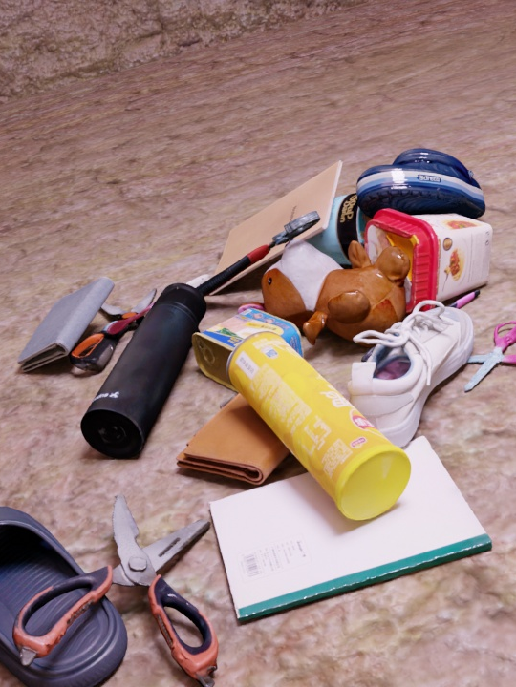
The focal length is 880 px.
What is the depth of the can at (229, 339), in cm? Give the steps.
Edges: (200, 369), (292, 323)
Real span parallel to the image plane ≈ 11.7 cm
Apparent span = √((292 - 200)² + (369 - 323)²) = 103 px
Depth = focal length × real span / apparent span = 880 × 11.7 / 103 = 100.0 cm
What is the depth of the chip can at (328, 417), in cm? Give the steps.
Edges: (237, 346), (395, 504)
Real span parallel to the image plane ≈ 20.1 cm
Apparent span = √((395 - 237)² + (504 - 346)²) = 223 px
Depth = focal length × real span / apparent span = 880 × 20.1 / 223 = 79.3 cm
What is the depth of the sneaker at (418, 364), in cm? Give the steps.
Edges: (461, 309), (376, 428)
Real span parallel to the image plane ≈ 14.5 cm
Apparent span = √((461 - 376)² + (428 - 309)²) = 146 px
Depth = focal length × real span / apparent span = 880 × 14.5 / 146 = 87.4 cm
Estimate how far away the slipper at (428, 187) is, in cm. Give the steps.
Edges: (356, 191), (482, 193)
Real span parallel to the image plane ≈ 16.2 cm
Apparent span = √((482 - 356)² + (193 - 191)²) = 126 px
Depth = focal length × real span / apparent span = 880 × 16.2 / 126 = 113.1 cm
